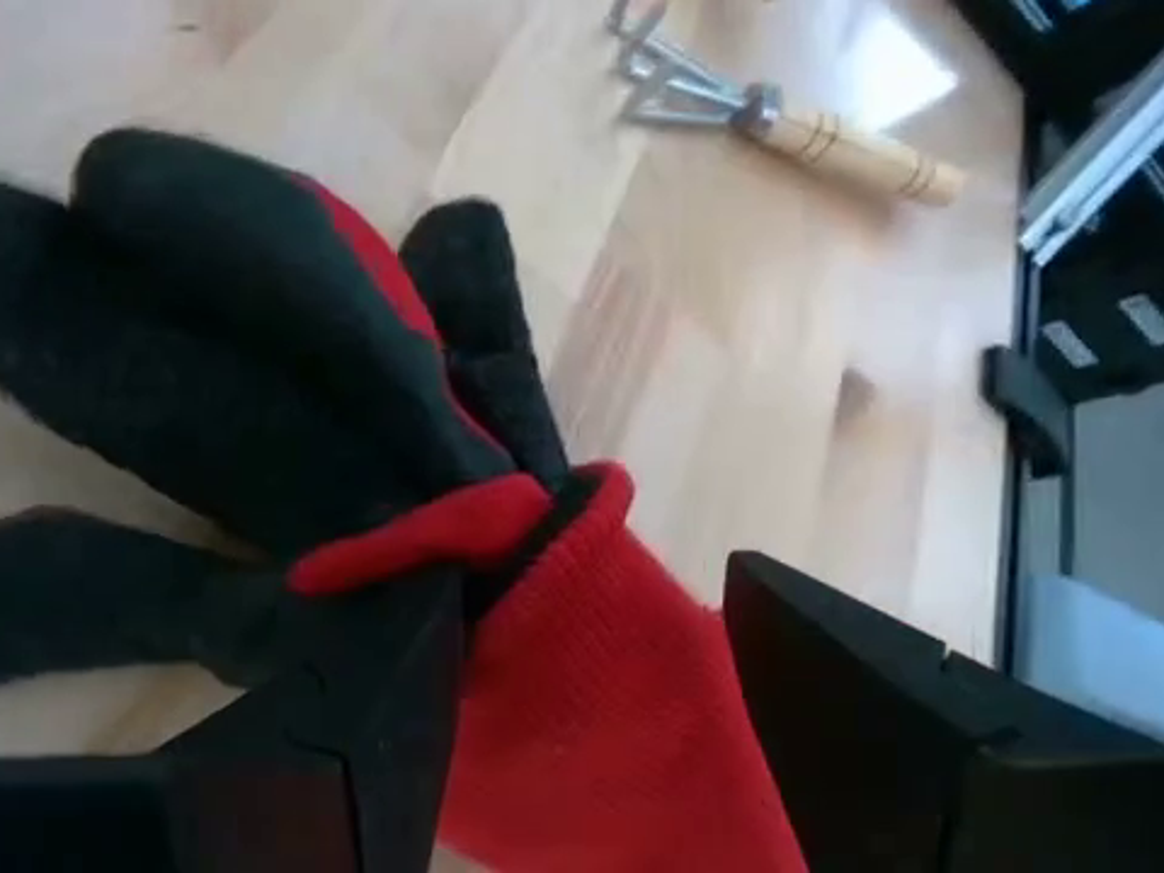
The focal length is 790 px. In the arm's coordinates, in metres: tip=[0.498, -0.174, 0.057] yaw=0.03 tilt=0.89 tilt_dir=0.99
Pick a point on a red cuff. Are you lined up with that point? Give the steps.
Red cuff: at (568, 605)
Where the gripper would land if it went straight down: (587, 581)
Offset right in the image: about -0.012 m
Offset up in the image: about -0.006 m
Image right, in the arm's axes = (cos(yaw), sin(yaw)) = (cos(0.03), sin(0.03)) = (1.000, 0.030)
Image up, in the arm's axes = (-sin(yaw), cos(yaw)) = (-0.030, 1.000)
Move = offset right * image right + offset up * image up = -0.012 * (1.000, 0.030) + (-0.006) * (-0.030, 1.000) = (-0.012, -0.006) m
Goal = tip + move = (0.498, -0.174) + (-0.012, -0.006) = (0.486, -0.180) m
Distance to move = sqrt((-0.012)^2 + (-0.006)^2) = 0.013 m
Lined up (within 0.02 m)? 0.013 < 0.02, so yes
